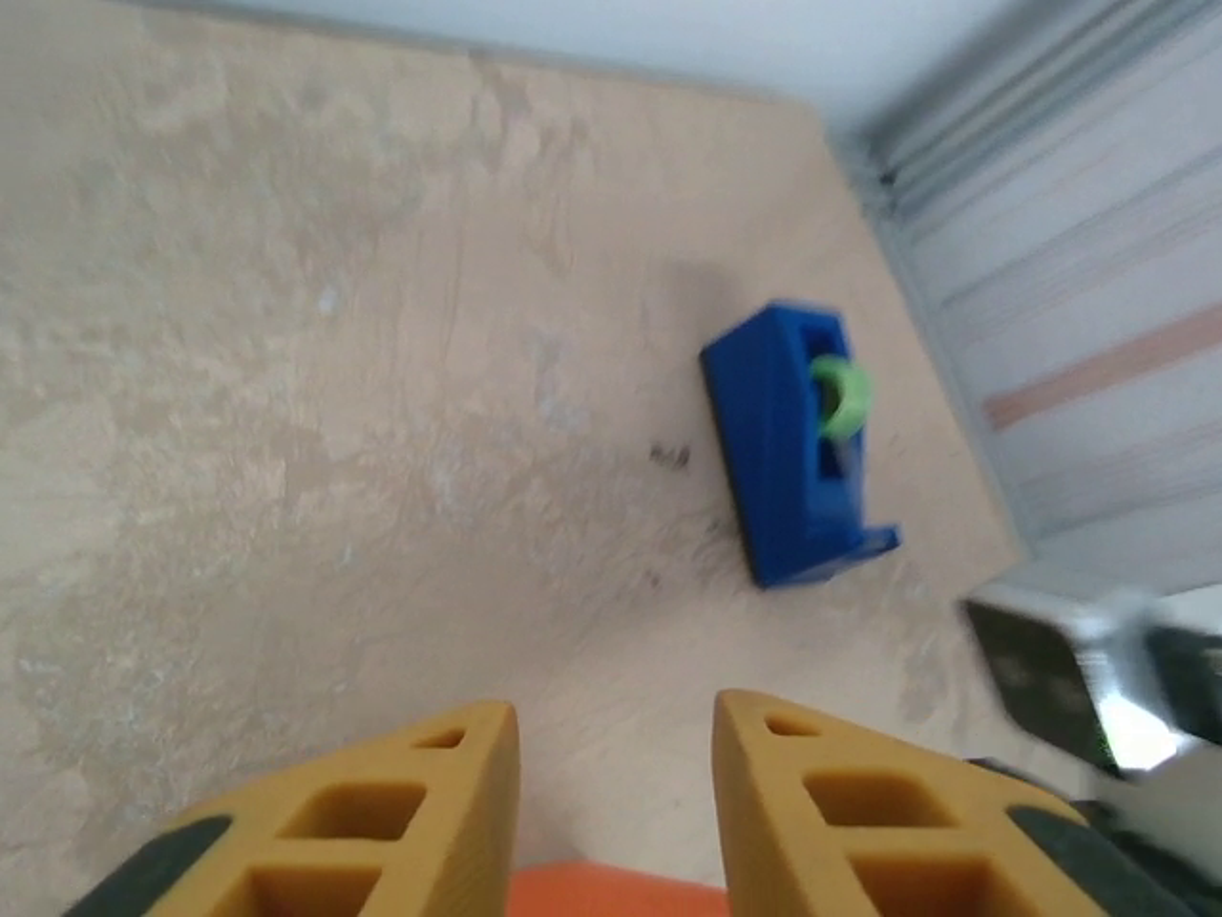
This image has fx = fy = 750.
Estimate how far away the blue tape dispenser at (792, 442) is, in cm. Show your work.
Physical size ≈ 8.2 cm
Edge pixels: (724, 459), (867, 425)
Size in pixels = √((867 − 724)² + (459 − 425)²) = 147 px
Distance = focal length × physical size / size in pixels = 750 × 8.2 / 147 = 41.8 cm
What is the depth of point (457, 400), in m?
0.357
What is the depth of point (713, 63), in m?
0.574
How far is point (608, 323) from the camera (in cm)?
42.9
